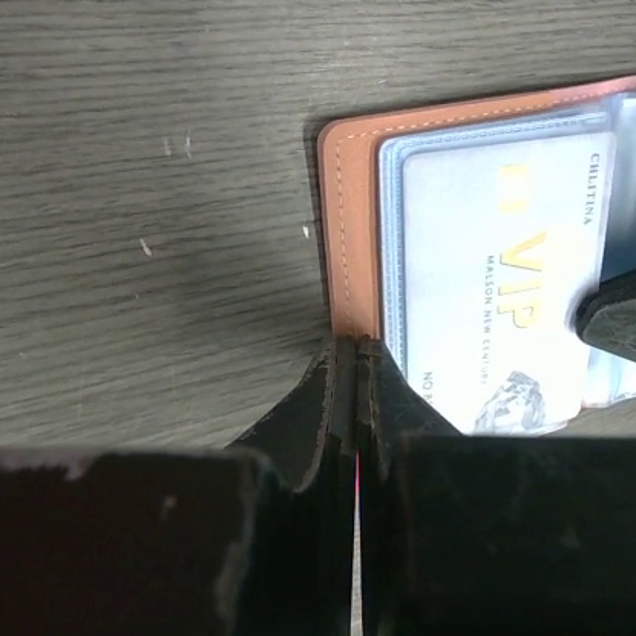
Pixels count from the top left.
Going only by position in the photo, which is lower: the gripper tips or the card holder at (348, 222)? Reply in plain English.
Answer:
The gripper tips are lower in the photo.
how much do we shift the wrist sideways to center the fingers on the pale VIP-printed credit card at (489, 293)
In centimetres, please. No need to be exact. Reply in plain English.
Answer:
The lateral shift required before the jaws line up with the pale VIP-printed credit card at (489, 293) is 4 centimetres right.
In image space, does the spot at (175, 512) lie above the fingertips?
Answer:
No.
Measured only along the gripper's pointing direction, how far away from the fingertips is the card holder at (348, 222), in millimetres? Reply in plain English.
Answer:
Depth-wise, along the approach, the card holder at (348, 222) lies in front of the fingers by 16 millimetres.
